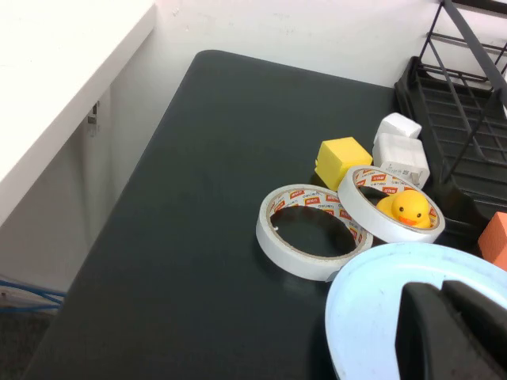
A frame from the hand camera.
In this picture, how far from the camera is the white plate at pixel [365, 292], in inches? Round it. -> 15
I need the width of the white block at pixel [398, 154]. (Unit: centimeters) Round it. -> 6
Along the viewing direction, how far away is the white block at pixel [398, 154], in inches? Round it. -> 19
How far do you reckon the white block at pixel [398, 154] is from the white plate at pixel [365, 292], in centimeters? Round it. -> 17
